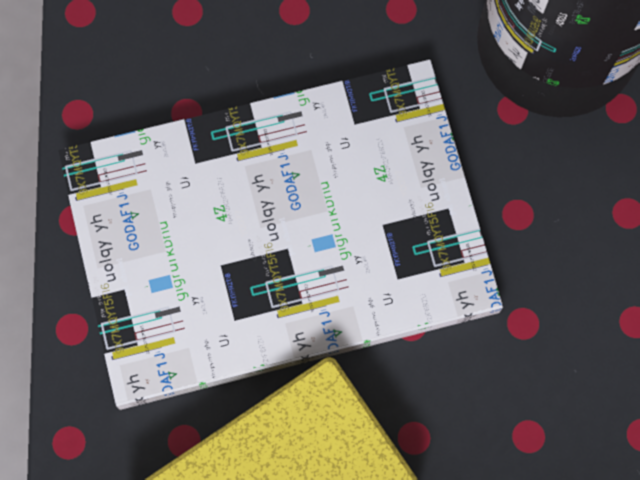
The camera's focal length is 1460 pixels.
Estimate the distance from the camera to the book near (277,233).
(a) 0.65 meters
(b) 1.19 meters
(a)
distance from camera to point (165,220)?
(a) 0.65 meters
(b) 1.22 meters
(a)
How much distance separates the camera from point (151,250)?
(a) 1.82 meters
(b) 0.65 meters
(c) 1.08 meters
(b)
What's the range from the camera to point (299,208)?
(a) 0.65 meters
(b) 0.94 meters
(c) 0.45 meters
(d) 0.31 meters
(a)
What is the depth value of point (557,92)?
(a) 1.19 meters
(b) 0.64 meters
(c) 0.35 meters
(b)
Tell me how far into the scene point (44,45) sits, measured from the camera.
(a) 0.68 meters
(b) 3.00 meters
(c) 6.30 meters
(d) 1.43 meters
(a)
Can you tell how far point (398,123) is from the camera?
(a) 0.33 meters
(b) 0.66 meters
(b)
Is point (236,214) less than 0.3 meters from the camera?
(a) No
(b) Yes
(a)
